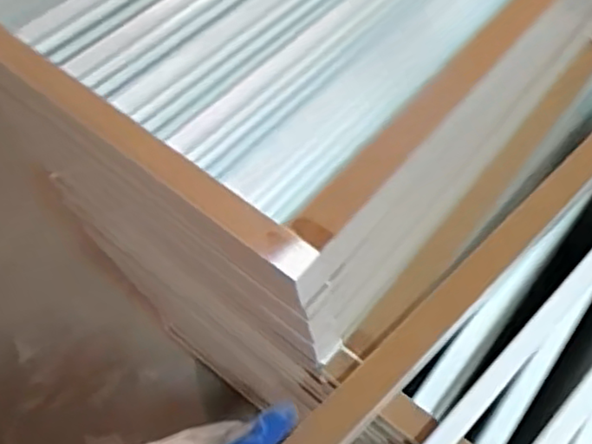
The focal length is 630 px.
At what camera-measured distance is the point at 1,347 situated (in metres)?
1.862

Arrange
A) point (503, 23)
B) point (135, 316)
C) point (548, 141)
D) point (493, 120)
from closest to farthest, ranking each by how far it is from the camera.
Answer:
point (503, 23)
point (493, 120)
point (548, 141)
point (135, 316)

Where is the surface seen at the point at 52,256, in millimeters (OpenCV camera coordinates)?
(-632, 83, 1834)

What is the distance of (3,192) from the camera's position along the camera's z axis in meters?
1.939

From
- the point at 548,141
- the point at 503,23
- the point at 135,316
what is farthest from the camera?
the point at 135,316

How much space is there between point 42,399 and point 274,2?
1441 mm

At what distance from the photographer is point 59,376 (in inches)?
71.43

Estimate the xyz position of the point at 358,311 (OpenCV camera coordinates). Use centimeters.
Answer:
(6.2, 8.5, 61.5)

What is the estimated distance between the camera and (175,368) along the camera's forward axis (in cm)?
175.0

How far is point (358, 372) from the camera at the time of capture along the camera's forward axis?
57.5 centimetres

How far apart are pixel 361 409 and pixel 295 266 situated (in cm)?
16.0

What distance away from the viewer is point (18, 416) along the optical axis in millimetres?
1801

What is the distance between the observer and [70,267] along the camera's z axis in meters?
1.816

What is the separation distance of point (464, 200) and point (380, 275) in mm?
147

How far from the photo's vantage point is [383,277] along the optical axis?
624mm

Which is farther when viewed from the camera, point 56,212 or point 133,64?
point 56,212

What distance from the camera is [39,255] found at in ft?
6.040

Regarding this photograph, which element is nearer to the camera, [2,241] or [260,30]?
[260,30]

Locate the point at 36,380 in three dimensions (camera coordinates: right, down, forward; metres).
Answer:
(-0.650, 0.399, 1.812)

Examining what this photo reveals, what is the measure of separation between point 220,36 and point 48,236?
1.299m

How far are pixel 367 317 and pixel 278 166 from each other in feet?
0.802

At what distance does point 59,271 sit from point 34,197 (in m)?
0.228
